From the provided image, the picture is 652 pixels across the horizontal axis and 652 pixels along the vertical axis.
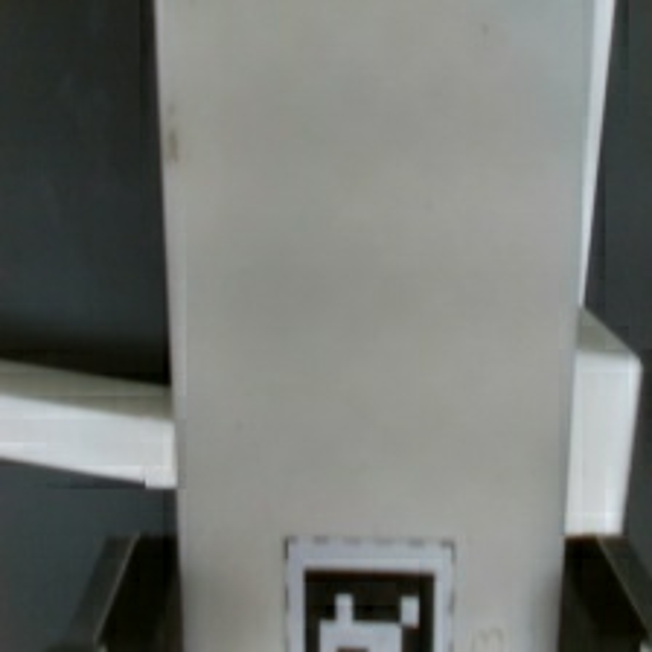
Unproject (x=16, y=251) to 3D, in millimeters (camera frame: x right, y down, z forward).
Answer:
(-183, -23, 268)

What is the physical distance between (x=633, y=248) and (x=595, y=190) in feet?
0.094

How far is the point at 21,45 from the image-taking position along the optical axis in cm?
25.2

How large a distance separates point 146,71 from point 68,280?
8.4cm

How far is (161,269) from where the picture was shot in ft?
0.869

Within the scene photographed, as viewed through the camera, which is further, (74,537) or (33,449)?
(74,537)

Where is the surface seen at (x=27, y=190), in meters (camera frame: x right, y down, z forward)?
(-0.173, -0.042, 0.262)

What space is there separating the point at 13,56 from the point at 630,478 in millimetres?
375

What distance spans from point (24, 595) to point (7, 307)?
107mm

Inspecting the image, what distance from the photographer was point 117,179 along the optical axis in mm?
259

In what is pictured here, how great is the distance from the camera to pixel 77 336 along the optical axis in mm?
272

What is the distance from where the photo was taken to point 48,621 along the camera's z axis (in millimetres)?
297

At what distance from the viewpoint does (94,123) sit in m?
0.255

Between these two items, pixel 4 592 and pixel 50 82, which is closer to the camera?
pixel 50 82

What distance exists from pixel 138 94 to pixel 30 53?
0.200ft

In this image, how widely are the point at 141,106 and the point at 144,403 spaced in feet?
0.300

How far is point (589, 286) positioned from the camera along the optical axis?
0.838ft

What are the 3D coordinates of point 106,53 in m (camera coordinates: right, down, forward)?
(-0.121, -0.081, 0.250)

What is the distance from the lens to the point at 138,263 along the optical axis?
0.264 m

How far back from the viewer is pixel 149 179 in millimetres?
258

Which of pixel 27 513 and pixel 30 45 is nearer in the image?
pixel 30 45
